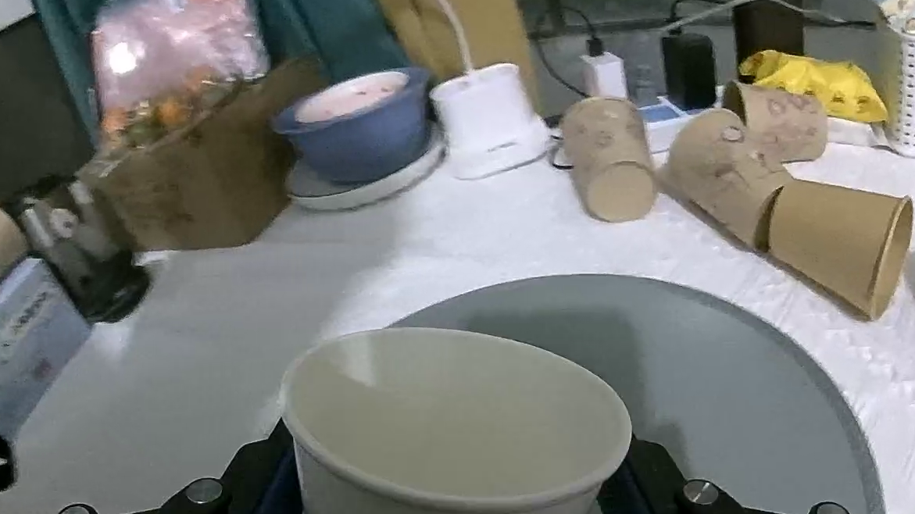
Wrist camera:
object width the blue bowl - 13 centimetres.
foreground pick, the white paper cup at (455, 458) vs the blue bowl - The white paper cup.
